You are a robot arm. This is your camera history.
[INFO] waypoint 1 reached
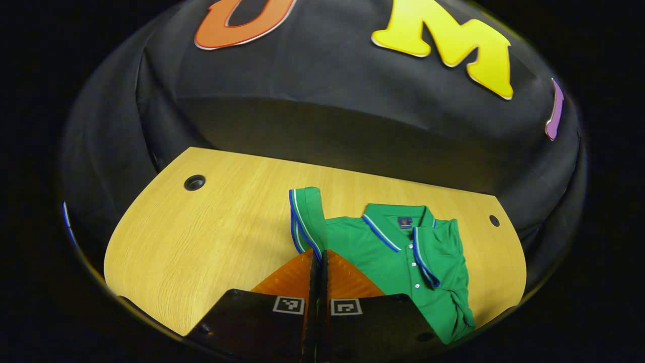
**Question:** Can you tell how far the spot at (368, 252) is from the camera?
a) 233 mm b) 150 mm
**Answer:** a)

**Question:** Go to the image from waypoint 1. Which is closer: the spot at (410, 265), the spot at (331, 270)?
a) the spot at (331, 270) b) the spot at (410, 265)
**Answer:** a)

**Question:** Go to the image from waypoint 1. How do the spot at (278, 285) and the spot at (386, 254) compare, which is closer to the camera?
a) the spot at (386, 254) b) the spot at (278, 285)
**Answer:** b)

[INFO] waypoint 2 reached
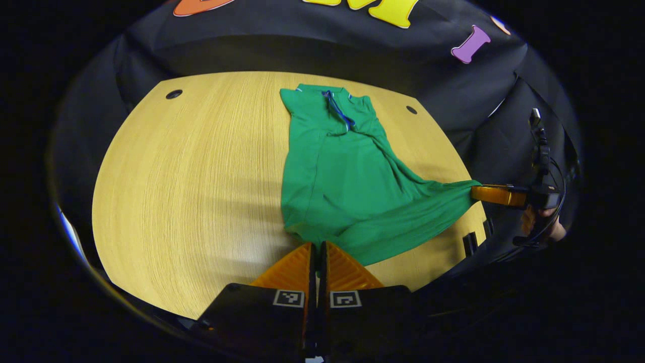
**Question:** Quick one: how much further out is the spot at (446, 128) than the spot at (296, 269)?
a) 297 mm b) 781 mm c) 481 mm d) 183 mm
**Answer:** c)

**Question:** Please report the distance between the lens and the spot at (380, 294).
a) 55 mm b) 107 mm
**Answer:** a)

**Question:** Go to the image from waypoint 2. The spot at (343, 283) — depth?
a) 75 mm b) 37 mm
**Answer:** a)

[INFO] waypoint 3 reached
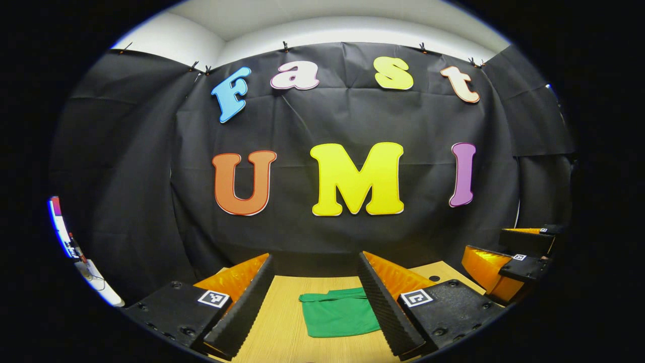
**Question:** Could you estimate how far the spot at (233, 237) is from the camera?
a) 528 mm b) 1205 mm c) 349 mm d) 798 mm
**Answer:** a)

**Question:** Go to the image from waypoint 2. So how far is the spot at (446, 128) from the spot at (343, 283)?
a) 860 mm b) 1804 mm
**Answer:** a)

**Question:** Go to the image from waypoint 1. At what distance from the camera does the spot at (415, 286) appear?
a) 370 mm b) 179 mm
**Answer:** b)

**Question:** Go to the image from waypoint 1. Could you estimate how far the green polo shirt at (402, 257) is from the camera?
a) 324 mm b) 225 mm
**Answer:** b)

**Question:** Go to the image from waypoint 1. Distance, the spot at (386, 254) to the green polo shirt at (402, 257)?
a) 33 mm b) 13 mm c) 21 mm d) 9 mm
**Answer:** a)

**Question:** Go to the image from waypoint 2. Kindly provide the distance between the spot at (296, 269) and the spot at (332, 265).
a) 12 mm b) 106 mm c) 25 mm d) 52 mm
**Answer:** c)

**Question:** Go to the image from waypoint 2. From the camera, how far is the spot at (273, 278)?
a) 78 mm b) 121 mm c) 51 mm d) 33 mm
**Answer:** a)

